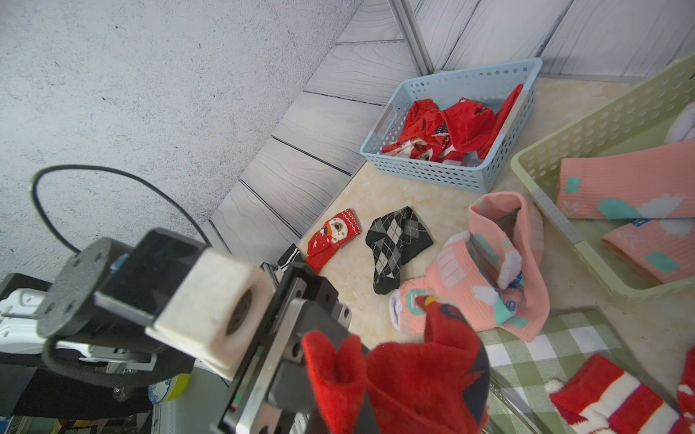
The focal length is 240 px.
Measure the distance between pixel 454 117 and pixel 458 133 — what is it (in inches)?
1.47

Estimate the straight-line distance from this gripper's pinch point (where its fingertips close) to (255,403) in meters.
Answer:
0.059

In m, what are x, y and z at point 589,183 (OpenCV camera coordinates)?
(0.331, -0.059, 0.327)

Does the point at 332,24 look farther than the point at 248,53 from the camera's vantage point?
Yes

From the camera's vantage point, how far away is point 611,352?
263mm

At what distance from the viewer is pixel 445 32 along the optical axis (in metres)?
0.579

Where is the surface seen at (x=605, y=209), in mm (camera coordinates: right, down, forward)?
(341, -26, 316)

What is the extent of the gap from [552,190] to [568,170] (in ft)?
0.121

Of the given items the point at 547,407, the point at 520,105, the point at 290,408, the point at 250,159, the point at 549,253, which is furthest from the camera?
the point at 250,159

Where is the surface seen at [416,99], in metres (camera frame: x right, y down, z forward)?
(0.181, -0.301, 0.597)

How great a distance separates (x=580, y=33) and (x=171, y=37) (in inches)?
27.57

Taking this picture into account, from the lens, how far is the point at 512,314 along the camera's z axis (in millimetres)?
299

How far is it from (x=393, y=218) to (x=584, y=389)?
0.345m

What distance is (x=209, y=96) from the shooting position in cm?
50.2

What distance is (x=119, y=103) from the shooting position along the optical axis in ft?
1.451

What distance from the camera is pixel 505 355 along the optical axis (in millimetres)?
313

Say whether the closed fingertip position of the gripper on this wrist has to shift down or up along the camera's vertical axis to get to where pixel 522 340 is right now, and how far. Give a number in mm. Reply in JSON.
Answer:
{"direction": "down", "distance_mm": 77}

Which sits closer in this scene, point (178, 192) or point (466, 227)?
point (466, 227)

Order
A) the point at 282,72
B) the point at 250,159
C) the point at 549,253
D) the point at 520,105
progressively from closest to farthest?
the point at 549,253 → the point at 520,105 → the point at 282,72 → the point at 250,159

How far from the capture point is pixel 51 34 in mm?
374

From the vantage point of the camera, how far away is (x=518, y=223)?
32.1 cm

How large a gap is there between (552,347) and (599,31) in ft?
1.522

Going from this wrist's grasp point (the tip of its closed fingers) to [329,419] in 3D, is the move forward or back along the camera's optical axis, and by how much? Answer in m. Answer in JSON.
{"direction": "back", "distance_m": 0.029}

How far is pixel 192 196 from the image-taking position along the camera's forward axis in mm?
575

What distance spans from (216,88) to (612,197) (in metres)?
0.675

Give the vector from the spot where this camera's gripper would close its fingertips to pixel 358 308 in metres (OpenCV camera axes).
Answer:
(0.031, 0.098, 0.405)

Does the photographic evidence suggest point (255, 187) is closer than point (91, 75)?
No
